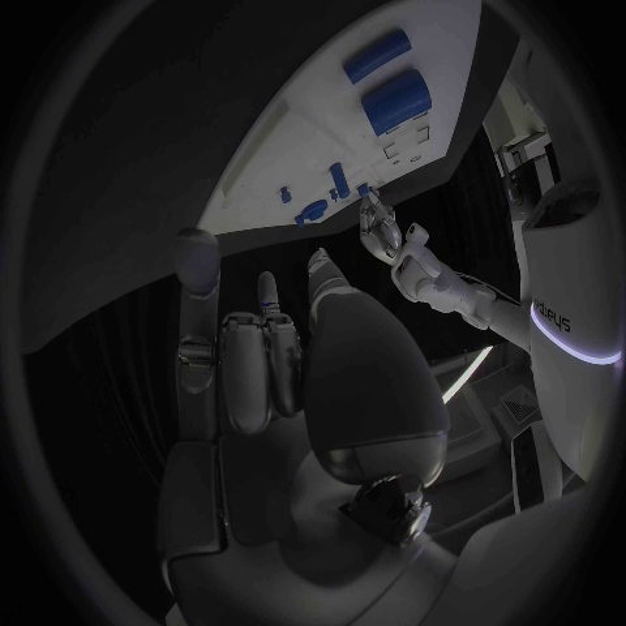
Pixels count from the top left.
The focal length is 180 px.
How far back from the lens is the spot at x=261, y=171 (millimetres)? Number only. 155
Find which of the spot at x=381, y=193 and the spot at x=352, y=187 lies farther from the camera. spot at x=381, y=193
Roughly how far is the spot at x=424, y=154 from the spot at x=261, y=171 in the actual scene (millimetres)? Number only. 314
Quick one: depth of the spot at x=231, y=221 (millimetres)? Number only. 253
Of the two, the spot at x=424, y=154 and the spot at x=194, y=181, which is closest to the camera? spot at x=194, y=181
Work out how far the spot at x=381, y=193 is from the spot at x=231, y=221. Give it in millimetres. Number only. 443
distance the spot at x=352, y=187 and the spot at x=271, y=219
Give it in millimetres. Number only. 175
